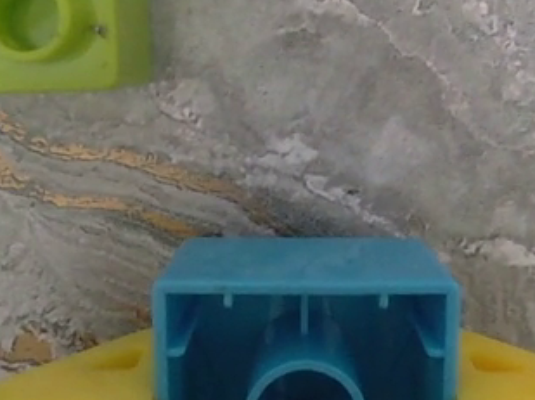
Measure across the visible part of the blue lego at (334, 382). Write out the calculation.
True size ≈ 3.2 cm
Edges: (156, 382), (456, 382)
Size in pixels = 456 - 156 = 300 px
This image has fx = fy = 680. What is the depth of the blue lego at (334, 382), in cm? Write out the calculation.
Depth = focal length × true size / size in pixels = 680 × 3.2 / 300 = 7.3 cm
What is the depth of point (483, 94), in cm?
9.2
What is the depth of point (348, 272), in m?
0.074
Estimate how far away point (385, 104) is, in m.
0.092
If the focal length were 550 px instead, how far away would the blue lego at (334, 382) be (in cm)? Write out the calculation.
Depth = focal length × true size / size in pixels = 550 × 3.2 / 300 = 5.9 cm
